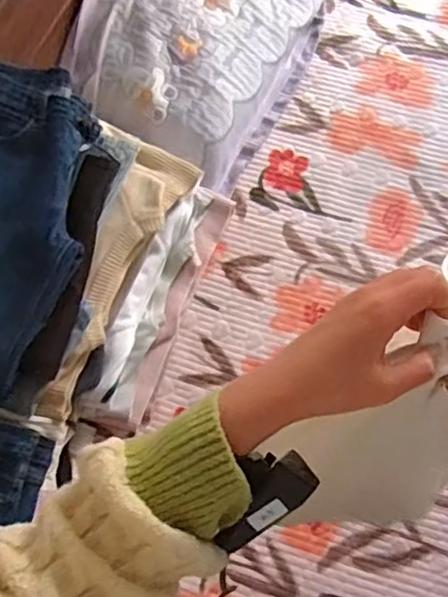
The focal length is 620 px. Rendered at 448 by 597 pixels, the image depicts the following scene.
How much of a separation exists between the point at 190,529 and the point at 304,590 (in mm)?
679

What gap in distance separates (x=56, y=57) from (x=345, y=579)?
108.2cm

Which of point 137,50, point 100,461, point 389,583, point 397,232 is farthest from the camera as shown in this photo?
point 137,50

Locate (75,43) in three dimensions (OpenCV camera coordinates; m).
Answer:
(-0.271, -0.482, 1.311)

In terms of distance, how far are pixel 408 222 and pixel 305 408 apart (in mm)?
911

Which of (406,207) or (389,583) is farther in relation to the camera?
(406,207)

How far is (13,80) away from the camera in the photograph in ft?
3.491

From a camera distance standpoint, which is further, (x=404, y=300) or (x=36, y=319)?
(x=36, y=319)

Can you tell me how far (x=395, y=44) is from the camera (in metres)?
1.389

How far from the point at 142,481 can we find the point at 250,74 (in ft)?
3.659

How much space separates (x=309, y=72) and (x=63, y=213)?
0.686 metres

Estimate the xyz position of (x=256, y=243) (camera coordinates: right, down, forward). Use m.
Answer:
(0.070, -0.103, 1.240)

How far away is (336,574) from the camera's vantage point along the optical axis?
0.926 meters

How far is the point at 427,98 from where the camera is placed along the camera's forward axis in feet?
4.286

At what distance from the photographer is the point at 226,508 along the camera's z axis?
35.0 centimetres

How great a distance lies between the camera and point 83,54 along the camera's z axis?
1.311m

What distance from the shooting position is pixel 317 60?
141.2 centimetres

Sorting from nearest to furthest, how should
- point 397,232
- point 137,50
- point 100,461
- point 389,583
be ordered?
point 100,461 → point 389,583 → point 397,232 → point 137,50

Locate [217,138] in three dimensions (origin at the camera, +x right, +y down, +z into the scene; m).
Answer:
(-0.002, -0.307, 1.269)

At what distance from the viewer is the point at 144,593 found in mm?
344

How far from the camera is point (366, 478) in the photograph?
525 mm

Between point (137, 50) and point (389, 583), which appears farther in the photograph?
point (137, 50)

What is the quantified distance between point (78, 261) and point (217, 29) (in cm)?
62.9
